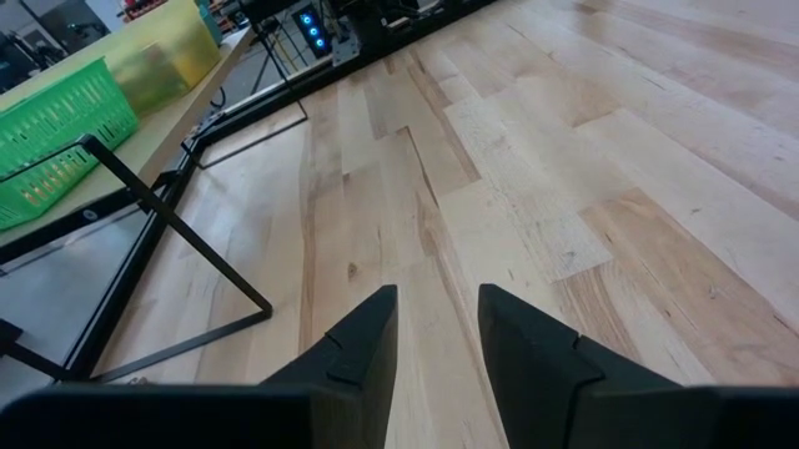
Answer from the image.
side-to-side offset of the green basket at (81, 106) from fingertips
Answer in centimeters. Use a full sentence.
The lateral move that lines the hand up with the green basket at (81, 106) is 22.6 centimeters to the left.

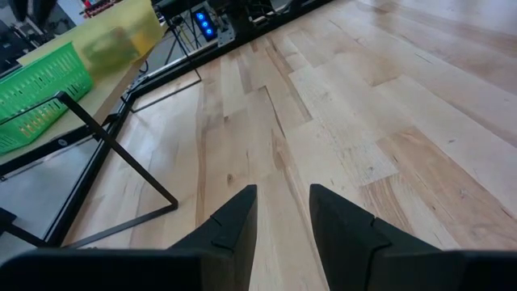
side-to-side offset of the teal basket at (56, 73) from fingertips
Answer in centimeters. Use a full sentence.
The lateral move that lines the hand up with the teal basket at (56, 73) is 22.3 centimeters to the left.

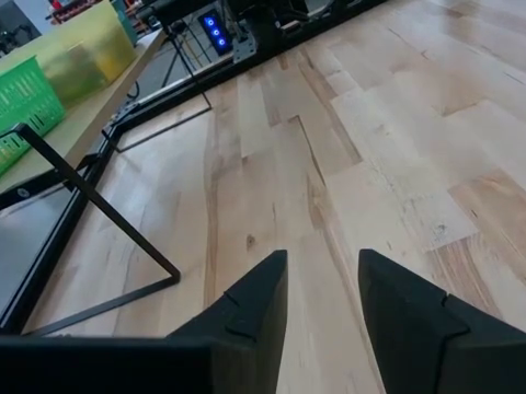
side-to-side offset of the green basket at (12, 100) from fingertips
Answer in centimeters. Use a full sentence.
The lateral move that lines the hand up with the green basket at (12, 100) is 22.4 centimeters to the left.

